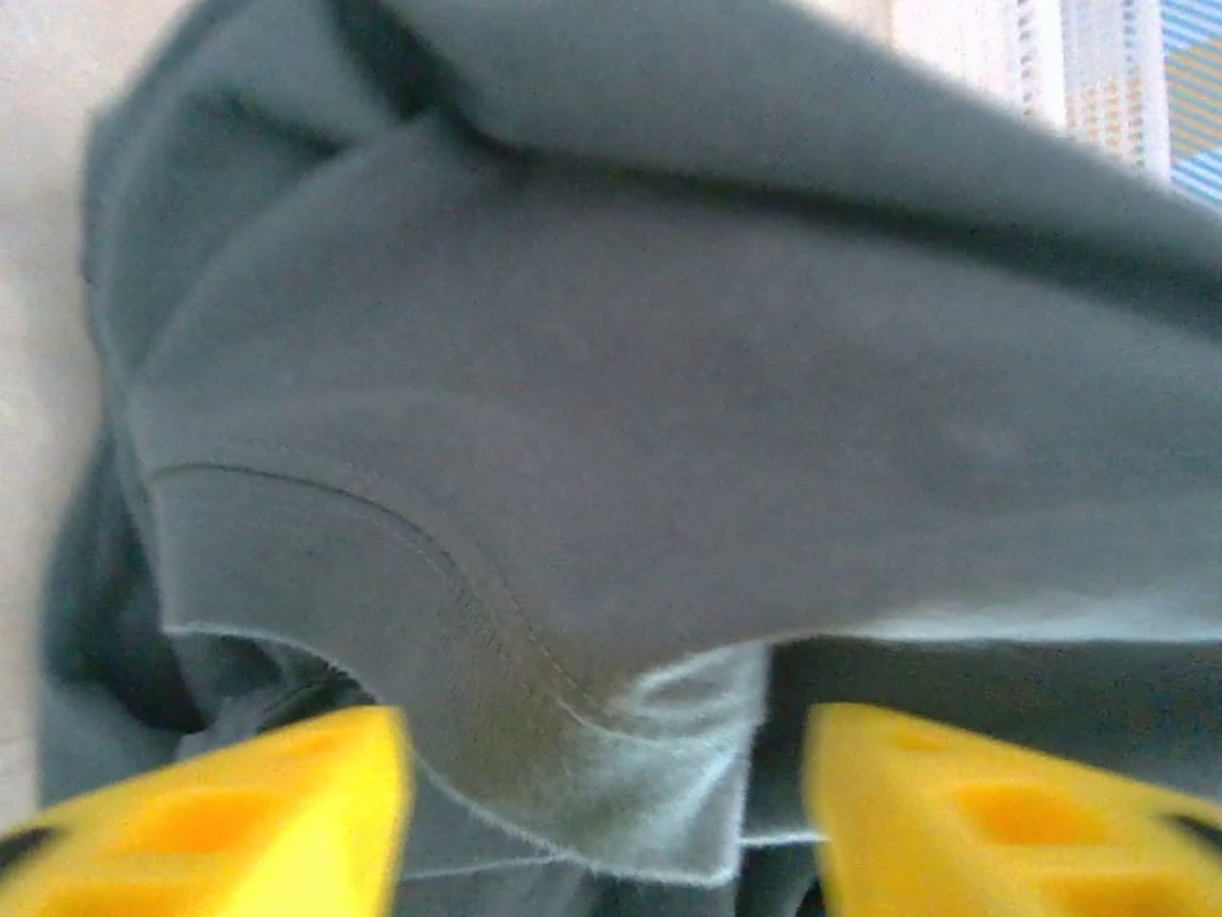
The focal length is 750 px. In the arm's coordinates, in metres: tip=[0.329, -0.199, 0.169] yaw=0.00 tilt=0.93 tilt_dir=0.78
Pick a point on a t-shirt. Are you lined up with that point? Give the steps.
T-shirt: pixel (575, 319)
Spot straight below the gripper: (574, 737)
Offset right in the picture ≈ 0.001 m
Offset up in the picture ≈ 0.056 m
Picture right, in the arm's axes = (cos(yaw), sin(yaw)) = (cos(0.00), sin(0.00)) = (1.000, 0.000)
Picture up, in the arm's axes = (-sin(yaw), cos(yaw)) = (0.000, 1.000)
Move = offset right × picture right + offset up × picture up = 0.001 × (1.000, 0.000) + 0.056 × (0.000, 1.000) = (0.001, 0.056) m
Target = tip + move = (0.329, -0.199) + (0.001, 0.056) = (0.330, -0.143) m
Length of the move = √(0.001² + 0.056²) = 0.056 m
Lined up (within 0.02 m)? 0.056 ≥ 0.02, so no
